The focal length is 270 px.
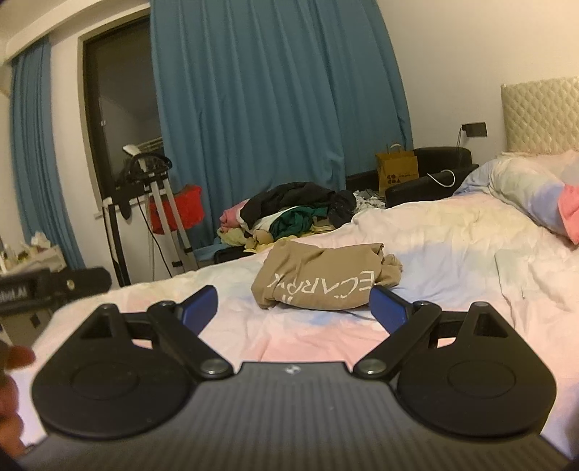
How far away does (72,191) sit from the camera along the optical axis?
4.912ft

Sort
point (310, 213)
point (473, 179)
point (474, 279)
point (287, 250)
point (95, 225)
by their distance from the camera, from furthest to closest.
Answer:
point (95, 225) → point (310, 213) → point (473, 179) → point (287, 250) → point (474, 279)

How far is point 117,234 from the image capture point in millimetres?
1139

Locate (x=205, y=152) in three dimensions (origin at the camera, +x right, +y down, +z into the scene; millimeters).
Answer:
(-555, -444, 1607)

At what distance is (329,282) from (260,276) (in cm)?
14.8

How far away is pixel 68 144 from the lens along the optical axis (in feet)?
4.634

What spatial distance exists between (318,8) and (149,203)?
1716 millimetres

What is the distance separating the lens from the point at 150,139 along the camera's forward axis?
1.688 meters

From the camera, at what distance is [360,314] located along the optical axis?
1.402 feet

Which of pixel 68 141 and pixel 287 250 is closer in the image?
pixel 287 250

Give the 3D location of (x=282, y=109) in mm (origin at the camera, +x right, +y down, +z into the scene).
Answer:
(-68, -726, 1638)

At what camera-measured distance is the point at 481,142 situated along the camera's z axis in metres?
1.264

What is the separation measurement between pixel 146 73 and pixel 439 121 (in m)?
2.121

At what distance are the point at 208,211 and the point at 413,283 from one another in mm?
1409

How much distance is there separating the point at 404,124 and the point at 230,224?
1441 millimetres

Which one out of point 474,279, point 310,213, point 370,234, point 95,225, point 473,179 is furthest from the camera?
point 95,225

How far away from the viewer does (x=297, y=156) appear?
5.642ft

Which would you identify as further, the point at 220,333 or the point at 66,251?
the point at 66,251

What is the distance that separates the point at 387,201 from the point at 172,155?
1263 mm

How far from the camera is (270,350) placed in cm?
38.5

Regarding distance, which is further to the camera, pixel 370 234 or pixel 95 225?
pixel 95 225

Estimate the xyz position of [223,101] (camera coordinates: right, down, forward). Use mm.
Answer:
(-440, -774, 1563)

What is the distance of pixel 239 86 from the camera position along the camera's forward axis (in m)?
1.540
